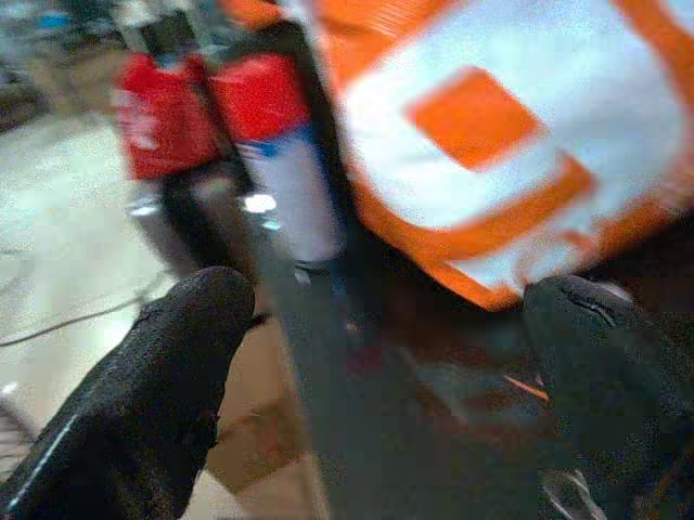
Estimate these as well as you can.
- depth from camera for the spot at (471, 244)
- 12.6 inches
- Where along the depth axis is the spray can at (288, 185), counting from the camera?
- 15.7 inches
- How far away from the viewer does the spot at (583, 416) sit?
- 3.0 inches
- Please identify which of the spot at (604, 107) and the spot at (326, 302) is nearest the camera.
- the spot at (604, 107)
